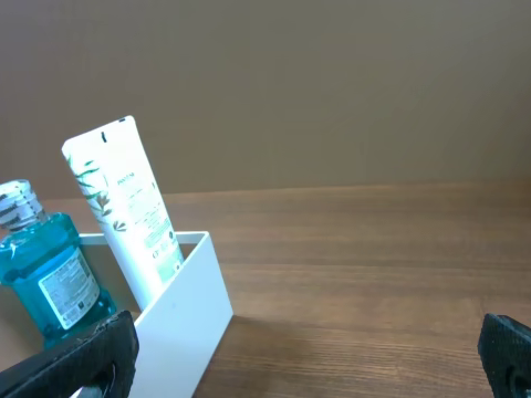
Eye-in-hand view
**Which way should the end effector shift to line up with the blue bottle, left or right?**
left

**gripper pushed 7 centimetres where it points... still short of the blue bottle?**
yes

